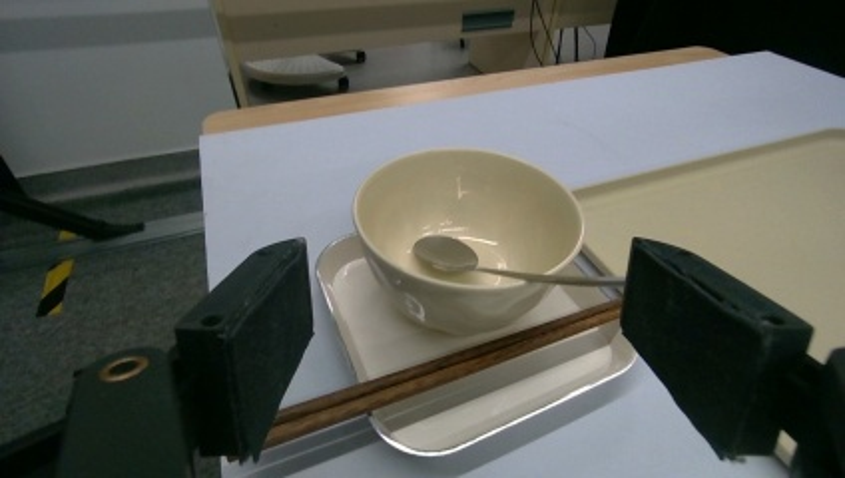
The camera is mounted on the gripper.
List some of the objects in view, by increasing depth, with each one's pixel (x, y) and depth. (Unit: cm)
- brown wooden chopstick: [319, 413]; 19.7 cm
- small white tray: [379, 341]; 24.1 cm
- spoon: [445, 253]; 26.8 cm
- cream bowl: [511, 212]; 27.5 cm
- large beige tray: [772, 216]; 34.3 cm

